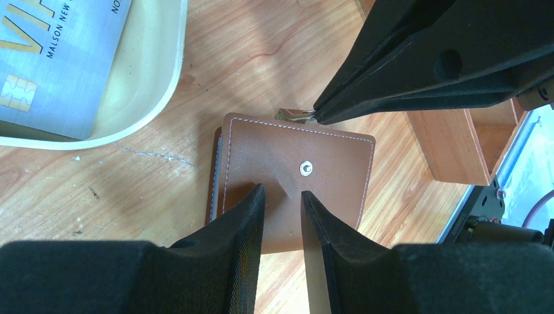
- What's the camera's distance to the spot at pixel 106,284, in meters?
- 0.031 m
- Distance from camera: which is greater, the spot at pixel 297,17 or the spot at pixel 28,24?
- the spot at pixel 297,17
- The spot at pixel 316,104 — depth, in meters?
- 0.142 m
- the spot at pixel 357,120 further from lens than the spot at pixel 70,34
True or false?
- true
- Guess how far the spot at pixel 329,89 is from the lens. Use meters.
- 0.129 m
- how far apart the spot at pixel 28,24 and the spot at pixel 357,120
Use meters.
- 0.197 m
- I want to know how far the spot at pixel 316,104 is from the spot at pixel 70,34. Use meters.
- 0.108 m
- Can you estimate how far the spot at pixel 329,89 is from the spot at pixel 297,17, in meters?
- 0.090 m
